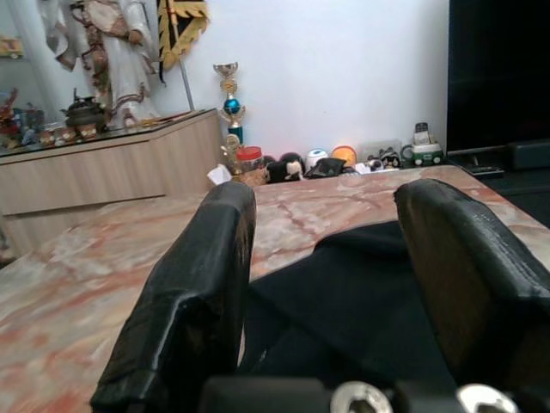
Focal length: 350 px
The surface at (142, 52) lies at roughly 132 centimeters from the camera.
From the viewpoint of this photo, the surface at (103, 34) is 124 centimeters away.
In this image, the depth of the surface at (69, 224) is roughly 101 centimeters.
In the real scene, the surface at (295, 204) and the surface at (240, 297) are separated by 61 centimeters, point to point.
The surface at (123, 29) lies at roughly 126 centimeters from the camera.
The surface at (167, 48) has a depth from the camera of 136 centimeters.
